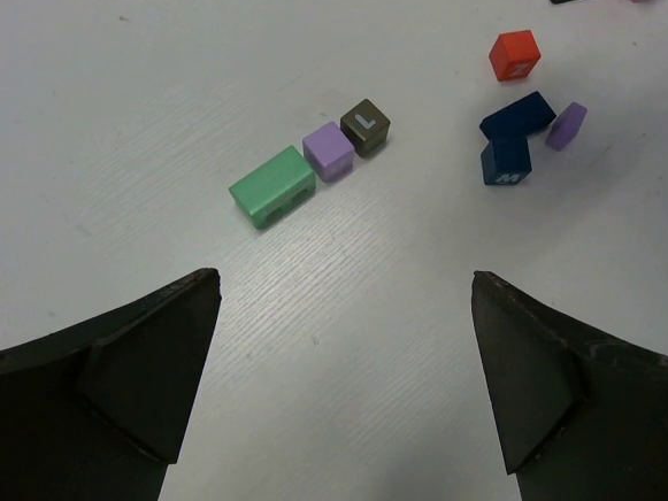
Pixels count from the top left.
Which way does the blue cube at column 504, row 159 slide in the picture if it's pulled away from the purple cube at column 328, row 149, left or right?

Right.

Would telling the robot to swing its gripper rightward in the camera frame send it away from it or toward it, with respect to the blue cube at column 504, row 159?

Toward it.

